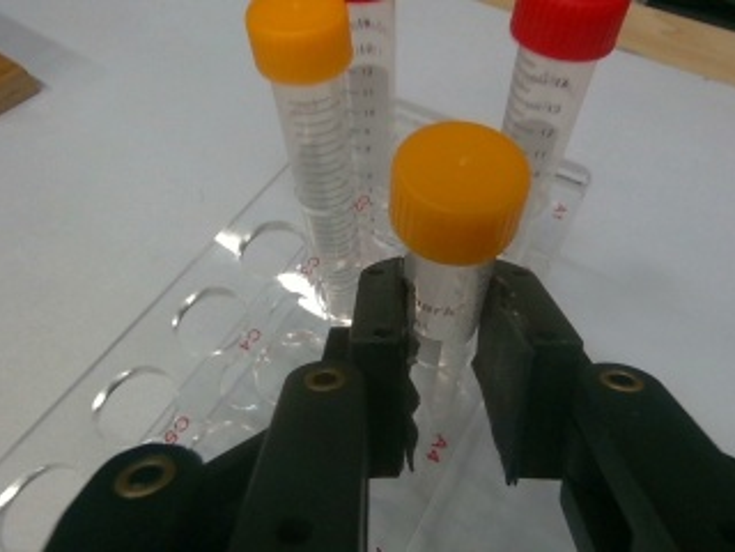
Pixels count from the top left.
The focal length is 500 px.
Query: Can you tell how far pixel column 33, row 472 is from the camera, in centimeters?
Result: around 17.1 cm
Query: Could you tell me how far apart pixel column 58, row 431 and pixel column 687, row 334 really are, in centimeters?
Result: around 23.3 cm
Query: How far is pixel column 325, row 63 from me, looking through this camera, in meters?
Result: around 0.100 m
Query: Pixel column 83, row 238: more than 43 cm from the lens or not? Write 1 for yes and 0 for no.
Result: 0
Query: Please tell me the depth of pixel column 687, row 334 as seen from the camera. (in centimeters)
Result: around 18.6 cm
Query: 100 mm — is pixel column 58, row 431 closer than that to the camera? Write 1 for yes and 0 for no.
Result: 0
